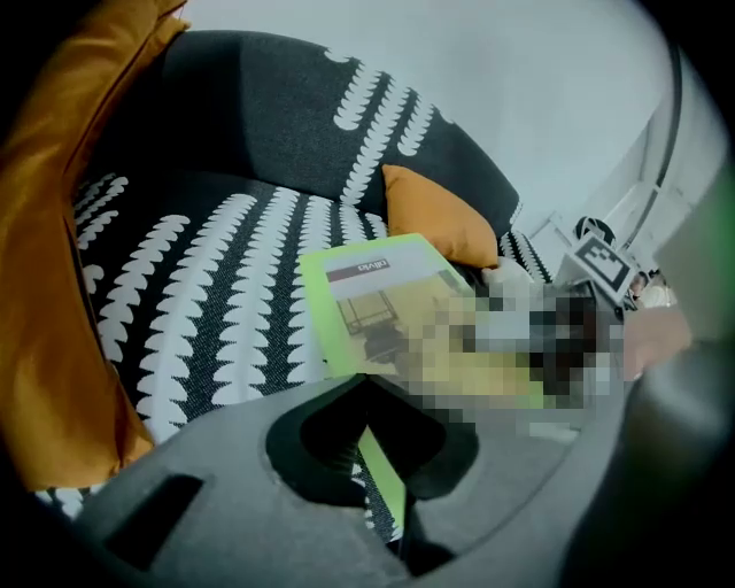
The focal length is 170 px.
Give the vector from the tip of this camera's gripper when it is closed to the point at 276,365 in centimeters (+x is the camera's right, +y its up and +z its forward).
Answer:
(-8.7, -1.1, 2.3)

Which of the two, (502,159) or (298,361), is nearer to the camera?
(298,361)

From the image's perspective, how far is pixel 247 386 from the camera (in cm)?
11.2

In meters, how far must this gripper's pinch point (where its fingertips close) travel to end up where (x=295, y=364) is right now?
0.08

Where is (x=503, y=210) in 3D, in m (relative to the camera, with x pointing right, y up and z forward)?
(0.476, 0.284, 0.490)

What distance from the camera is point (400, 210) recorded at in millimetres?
291

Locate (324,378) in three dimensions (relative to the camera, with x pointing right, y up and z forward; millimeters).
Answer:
(-39, -79, 144)

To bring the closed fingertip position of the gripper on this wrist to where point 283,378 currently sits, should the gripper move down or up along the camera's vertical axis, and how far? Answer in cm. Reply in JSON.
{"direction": "down", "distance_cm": 2.1}

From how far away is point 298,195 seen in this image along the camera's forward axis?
0.30 meters

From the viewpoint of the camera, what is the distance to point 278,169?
0.27 meters

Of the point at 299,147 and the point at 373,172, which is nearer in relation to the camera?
the point at 299,147

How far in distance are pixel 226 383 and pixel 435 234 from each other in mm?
348

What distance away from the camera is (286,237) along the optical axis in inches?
8.89

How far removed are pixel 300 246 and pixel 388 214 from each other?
17.9cm

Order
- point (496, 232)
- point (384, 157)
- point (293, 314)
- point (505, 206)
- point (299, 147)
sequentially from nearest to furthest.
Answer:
point (293, 314) → point (299, 147) → point (384, 157) → point (505, 206) → point (496, 232)

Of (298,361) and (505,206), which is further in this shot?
(505,206)

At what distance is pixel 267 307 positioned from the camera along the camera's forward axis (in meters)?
0.16

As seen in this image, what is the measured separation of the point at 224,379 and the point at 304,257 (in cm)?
15.9

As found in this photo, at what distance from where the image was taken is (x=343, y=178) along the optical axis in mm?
314

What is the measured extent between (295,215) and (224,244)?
134 mm

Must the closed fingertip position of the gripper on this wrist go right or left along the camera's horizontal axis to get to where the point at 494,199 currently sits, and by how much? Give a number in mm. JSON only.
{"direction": "right", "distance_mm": 397}

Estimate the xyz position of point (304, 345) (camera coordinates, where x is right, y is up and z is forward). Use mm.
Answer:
(-59, -51, 153)

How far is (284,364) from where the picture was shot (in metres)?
0.14

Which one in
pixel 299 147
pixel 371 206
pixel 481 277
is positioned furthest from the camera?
pixel 481 277

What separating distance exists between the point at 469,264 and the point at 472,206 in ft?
0.61

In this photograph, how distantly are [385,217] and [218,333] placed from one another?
1.306 feet

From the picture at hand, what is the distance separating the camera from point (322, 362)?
0.499 ft
